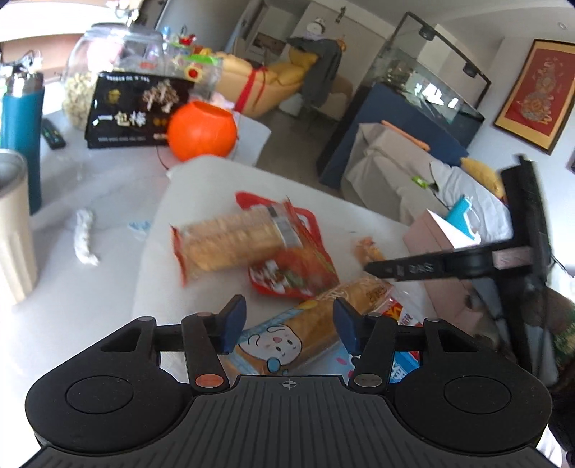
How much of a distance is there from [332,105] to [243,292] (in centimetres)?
299.6

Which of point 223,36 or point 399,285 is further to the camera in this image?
point 223,36

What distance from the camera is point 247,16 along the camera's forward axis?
3.86 metres

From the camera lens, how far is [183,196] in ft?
0.85

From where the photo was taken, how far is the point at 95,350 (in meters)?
0.06

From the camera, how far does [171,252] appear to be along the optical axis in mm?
195

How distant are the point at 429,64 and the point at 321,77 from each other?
1.09 meters

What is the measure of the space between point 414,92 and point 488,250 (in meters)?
2.15

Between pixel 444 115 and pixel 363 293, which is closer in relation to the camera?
pixel 363 293

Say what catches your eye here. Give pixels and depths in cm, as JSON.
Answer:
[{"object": "red packet", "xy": [298, 277], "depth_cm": 21.6}, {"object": "cracker sleeve", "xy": [230, 245], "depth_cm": 18.4}, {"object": "small orange snack", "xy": [368, 248], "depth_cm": 31.4}, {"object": "white board", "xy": [187, 202], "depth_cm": 25.2}]

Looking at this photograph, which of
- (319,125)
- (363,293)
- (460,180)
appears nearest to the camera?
(363,293)

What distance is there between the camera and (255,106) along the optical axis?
64.87 inches

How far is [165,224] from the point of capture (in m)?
0.23

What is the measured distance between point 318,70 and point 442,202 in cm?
117.6

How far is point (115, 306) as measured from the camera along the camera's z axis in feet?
0.79

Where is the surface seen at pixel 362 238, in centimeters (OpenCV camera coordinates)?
(9.7, 0.1, 34.3)

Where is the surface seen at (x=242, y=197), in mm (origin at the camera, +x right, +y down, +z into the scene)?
(-45, -39, 257)

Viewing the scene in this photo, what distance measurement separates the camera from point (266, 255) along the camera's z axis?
20.0 cm
